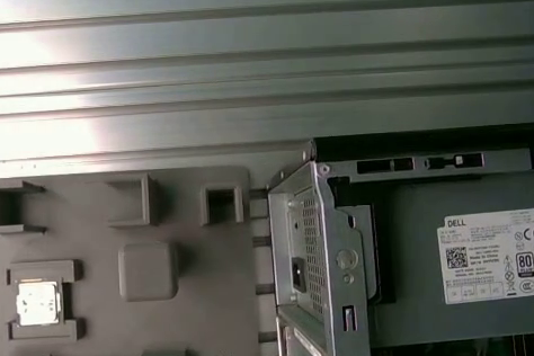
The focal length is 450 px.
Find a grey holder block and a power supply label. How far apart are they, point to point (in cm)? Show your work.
Grey holder block: at (2, 196), depth ~ 35.2 cm
Power supply label: at (505, 255), depth ~ 21.7 cm
Difference across the image ~ 31.4 cm
Depth difference = 35.2 - 21.7 = 13.5 cm
Total distance = sqrt(difference across the image**2 + depth difference**2) = sqrt(31.4**2 + 13.5**2) = 34.2 cm
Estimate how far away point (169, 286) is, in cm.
22.8
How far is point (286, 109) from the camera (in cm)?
38.2
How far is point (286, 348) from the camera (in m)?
0.347
